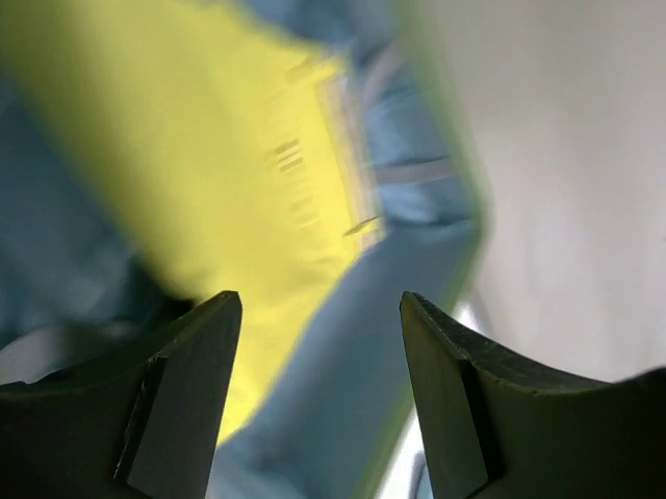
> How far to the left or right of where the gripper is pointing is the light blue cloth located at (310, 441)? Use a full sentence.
In the left-right direction, the light blue cloth located at (310, 441) is displaced from the claw by 2 cm left.
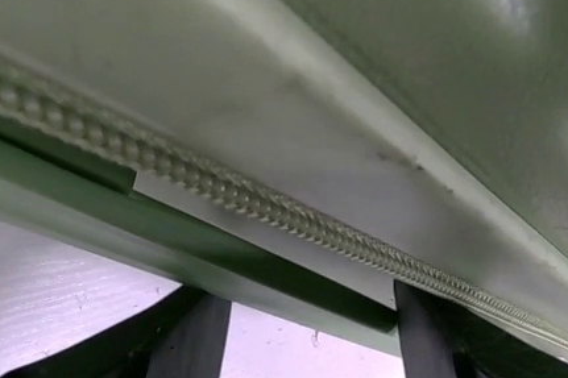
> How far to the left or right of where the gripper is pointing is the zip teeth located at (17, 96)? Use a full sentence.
In the left-right direction, the zip teeth located at (17, 96) is displaced from the claw by 3 cm left.
